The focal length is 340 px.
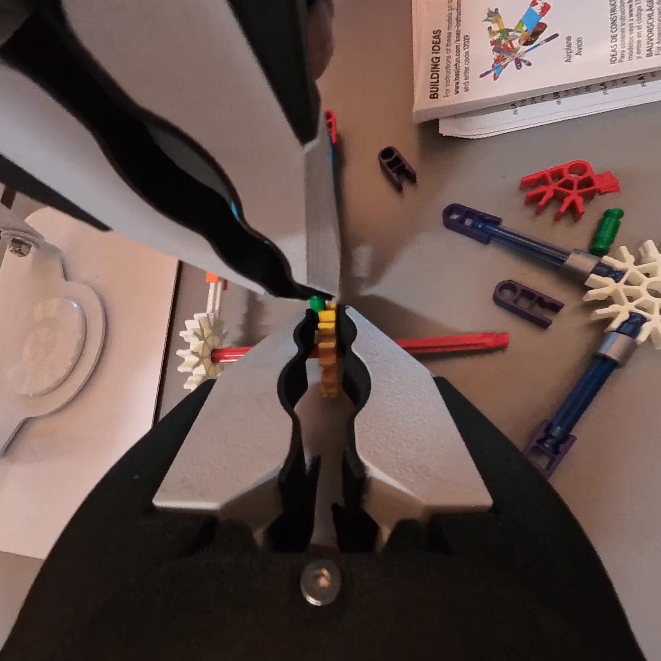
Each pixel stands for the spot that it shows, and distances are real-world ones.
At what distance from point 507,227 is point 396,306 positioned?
5.7cm

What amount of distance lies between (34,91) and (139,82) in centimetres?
2.1

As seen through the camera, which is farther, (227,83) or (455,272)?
(455,272)

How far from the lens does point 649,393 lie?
0.375 ft

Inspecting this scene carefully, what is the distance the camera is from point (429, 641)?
42mm

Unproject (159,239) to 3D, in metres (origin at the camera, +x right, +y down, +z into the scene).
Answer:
(-0.047, -0.024, 0.093)

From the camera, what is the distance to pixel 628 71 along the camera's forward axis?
13.7 cm

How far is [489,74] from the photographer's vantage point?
153mm

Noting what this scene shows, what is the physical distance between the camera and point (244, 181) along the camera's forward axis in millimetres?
75

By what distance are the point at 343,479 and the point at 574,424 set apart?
0.09 metres

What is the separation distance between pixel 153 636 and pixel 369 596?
1.14 inches

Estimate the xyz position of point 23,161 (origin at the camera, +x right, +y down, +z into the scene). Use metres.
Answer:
(-0.067, -0.037, 0.074)

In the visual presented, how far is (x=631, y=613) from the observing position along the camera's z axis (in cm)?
9.8

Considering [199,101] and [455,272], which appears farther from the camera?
[455,272]

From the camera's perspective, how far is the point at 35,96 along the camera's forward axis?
62 millimetres

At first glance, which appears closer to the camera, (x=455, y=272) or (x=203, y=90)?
(x=203, y=90)

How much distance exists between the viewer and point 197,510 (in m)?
0.06

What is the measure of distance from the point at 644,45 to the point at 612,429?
0.471 feet

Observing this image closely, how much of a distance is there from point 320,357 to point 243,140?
0.254 feet

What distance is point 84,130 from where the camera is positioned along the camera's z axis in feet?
0.22

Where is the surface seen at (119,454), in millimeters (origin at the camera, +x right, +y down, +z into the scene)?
(-110, 65, 169)
